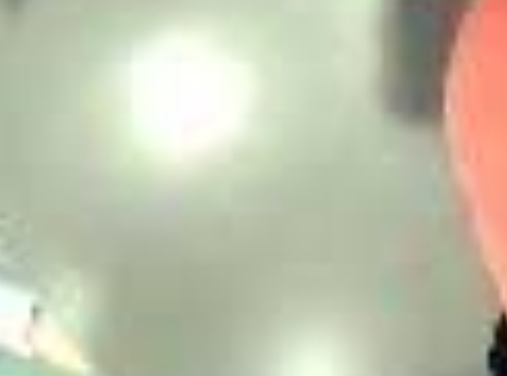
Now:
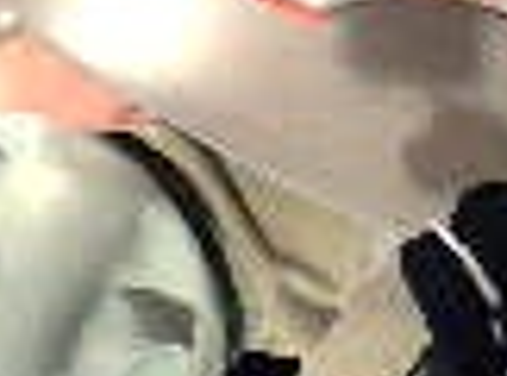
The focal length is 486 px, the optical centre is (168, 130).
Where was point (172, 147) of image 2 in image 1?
hidden
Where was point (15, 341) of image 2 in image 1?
out of view
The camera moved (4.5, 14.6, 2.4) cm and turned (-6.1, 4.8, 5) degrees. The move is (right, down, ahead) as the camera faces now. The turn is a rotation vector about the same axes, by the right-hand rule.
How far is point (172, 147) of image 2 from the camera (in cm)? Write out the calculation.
In image 1: hidden, so can't triangulate
Depth ≈ 43.6 cm
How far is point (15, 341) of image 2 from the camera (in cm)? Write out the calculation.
In image 1: out of view, so can't triangulate
Depth ≈ 30.8 cm
